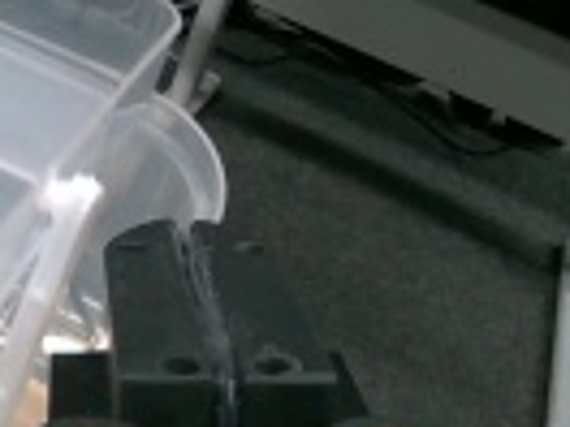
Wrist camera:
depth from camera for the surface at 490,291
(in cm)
Roughly 163.0 centimeters.

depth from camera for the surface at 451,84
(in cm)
Roughly 157.1 centimeters.

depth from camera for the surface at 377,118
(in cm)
Roughly 190.9 centimeters.

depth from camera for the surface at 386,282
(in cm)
Roughly 154.2 centimeters.

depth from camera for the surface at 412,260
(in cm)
Roughly 161.2 centimeters.

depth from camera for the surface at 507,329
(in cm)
Roughly 156.9 centimeters.

